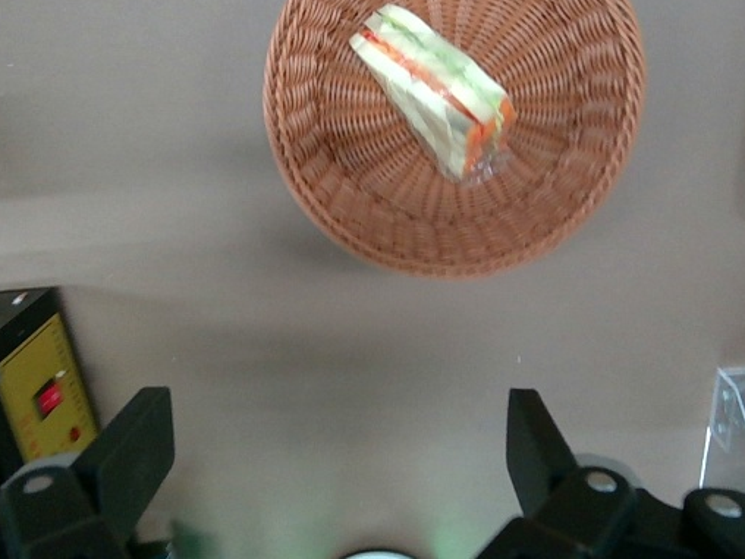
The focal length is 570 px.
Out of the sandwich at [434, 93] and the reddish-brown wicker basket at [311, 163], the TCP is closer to the sandwich.
